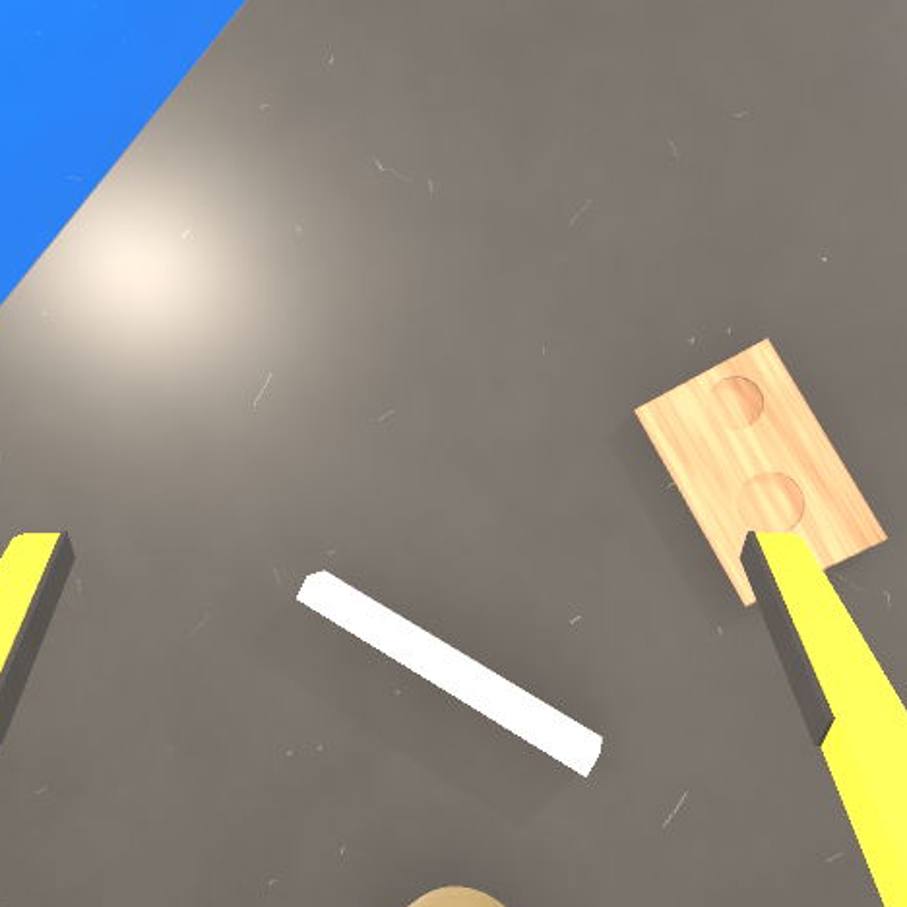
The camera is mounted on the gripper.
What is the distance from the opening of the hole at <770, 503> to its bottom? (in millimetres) 3 millimetres
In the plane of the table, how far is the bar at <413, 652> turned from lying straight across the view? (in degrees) 28°
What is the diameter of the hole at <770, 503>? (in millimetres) 22 millimetres
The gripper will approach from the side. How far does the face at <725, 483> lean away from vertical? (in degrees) 90°
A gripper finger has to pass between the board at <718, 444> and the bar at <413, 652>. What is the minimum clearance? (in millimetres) 70 millimetres
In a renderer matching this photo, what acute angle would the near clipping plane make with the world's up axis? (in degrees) 79°
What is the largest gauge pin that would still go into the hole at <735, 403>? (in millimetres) 19 millimetres
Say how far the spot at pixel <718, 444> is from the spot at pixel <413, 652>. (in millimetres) 130 millimetres
